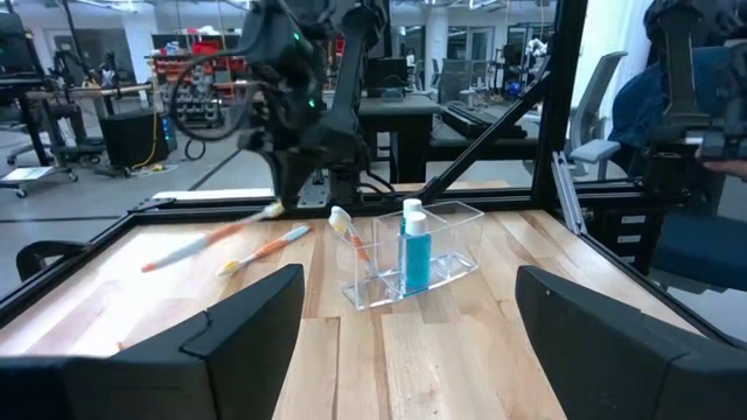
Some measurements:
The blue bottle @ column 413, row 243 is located 303 millimeters from the end effector's fingertips.
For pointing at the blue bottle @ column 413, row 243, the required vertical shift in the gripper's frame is down.
